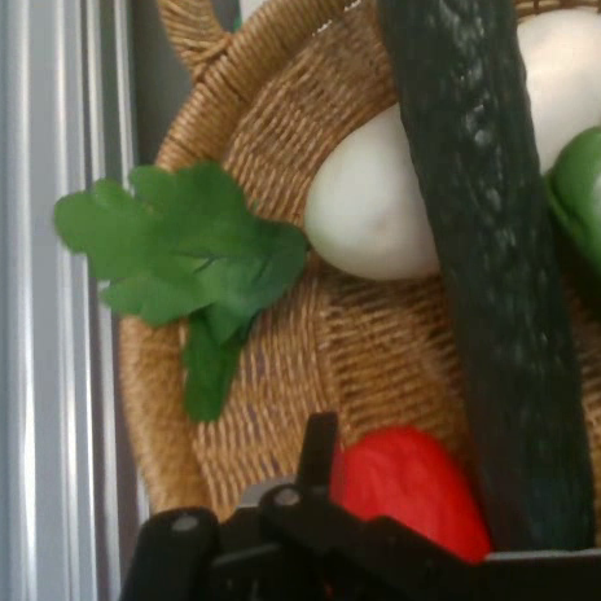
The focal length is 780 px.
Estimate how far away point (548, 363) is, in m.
0.224
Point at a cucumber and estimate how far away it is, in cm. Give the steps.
Location: (450, 38)
Edge pixels: (443, 275), (551, 252)
Size in the image = sqrt((551 - 443)**2 + (275 - 252)**2) = 110 px
True size ~ 3.2 cm
Distance from the camera = focal length * true size / size in the image = 780 * 3.2 / 110 = 22.7 cm
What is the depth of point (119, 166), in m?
0.502
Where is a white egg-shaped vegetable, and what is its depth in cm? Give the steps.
Location: (367, 223)
Edge pixels: (344, 140), (380, 279)
Size in the image = sqrt((380 - 344)**2 + (279 - 140)**2) = 144 px
True size ~ 5.1 cm
Distance from the camera = focal length * true size / size in the image = 780 * 5.1 / 144 = 27.6 cm
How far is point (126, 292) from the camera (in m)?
0.272
